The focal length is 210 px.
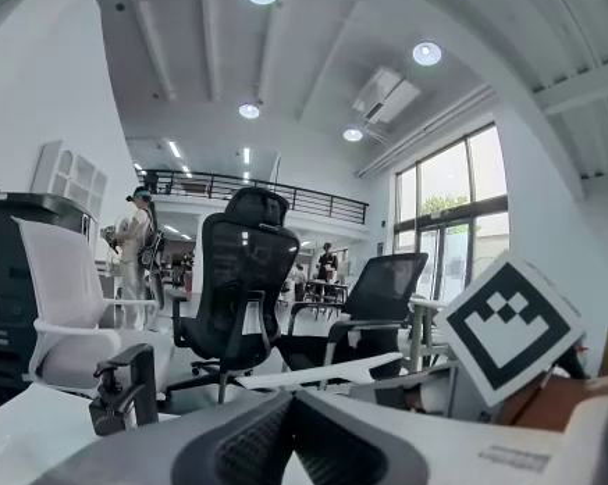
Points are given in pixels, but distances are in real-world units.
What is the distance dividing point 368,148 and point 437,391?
23.090ft

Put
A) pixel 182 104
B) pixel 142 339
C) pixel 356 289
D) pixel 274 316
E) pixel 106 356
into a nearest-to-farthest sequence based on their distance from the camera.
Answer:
1. pixel 106 356
2. pixel 142 339
3. pixel 274 316
4. pixel 356 289
5. pixel 182 104

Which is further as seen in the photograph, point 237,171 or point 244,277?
point 237,171

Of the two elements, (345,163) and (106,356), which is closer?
(106,356)

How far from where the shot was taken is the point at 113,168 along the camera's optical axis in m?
2.47

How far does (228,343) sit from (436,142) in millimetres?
5508

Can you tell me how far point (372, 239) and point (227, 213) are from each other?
562.6 centimetres

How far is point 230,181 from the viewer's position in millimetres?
5744

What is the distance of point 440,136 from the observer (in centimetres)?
412.2

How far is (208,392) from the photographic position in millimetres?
957

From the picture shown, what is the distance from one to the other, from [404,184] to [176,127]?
634.3 centimetres

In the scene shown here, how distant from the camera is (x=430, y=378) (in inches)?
4.41

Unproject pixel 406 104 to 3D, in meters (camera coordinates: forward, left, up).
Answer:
(4.202, -2.277, 3.118)

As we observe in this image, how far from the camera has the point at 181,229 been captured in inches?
224.91

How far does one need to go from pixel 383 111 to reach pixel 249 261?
5184 mm

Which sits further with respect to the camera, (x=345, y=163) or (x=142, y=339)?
(x=345, y=163)

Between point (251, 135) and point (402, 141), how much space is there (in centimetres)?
384.8

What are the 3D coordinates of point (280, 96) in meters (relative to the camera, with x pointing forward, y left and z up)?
(5.067, 0.544, 3.828)

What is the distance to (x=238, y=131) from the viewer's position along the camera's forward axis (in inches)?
213.22

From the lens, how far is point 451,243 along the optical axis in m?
4.06

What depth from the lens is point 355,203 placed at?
638.7 centimetres

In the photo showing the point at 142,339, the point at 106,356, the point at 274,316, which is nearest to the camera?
the point at 106,356

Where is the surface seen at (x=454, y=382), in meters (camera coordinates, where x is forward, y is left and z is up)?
(0.094, -0.093, -0.079)
